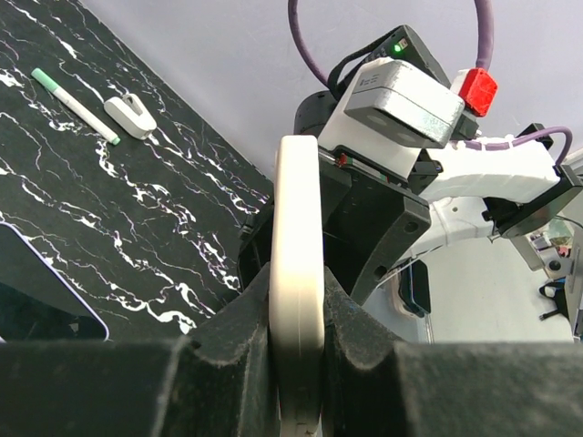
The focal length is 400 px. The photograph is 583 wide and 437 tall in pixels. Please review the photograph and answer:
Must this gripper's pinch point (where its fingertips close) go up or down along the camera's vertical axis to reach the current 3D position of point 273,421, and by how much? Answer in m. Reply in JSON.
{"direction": "down", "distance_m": 0.033}

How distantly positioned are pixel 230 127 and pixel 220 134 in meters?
0.02

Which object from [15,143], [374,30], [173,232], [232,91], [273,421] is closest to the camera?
[273,421]

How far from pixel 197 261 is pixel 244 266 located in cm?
30.1

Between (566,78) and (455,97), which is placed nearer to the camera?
(455,97)

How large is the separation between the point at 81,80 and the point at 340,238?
48.1 cm

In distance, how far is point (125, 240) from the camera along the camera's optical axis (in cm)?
47.2

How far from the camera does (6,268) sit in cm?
35.4

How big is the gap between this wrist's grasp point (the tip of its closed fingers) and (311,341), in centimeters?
6.4

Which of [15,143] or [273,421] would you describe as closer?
[273,421]

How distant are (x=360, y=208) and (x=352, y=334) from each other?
15.4 centimetres

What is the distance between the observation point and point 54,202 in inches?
16.93

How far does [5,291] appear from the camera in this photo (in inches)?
13.58

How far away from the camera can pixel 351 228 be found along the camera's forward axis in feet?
0.78

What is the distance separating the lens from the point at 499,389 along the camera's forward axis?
0.101ft

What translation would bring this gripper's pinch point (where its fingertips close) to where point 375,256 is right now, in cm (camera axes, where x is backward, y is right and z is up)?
(-7.6, 4.6, -0.3)

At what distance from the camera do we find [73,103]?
0.50 meters

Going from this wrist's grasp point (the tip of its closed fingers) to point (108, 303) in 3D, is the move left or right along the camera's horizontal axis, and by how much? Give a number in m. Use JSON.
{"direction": "left", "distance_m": 0.195}

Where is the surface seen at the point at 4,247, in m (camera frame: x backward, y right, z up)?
(-0.360, -0.260, -0.026)

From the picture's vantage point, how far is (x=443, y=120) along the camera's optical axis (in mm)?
180

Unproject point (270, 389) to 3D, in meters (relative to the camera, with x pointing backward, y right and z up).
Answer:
(-0.091, -0.005, -0.040)

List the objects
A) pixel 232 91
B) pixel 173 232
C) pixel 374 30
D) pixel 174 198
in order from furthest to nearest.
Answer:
pixel 232 91, pixel 374 30, pixel 174 198, pixel 173 232

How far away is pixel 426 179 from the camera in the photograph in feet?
1.13

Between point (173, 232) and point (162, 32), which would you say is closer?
point (173, 232)

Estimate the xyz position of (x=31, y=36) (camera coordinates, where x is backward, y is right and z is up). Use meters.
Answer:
(-0.517, -0.337, 0.235)

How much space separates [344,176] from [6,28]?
20.55 inches

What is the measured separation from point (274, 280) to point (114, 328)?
15.07 inches
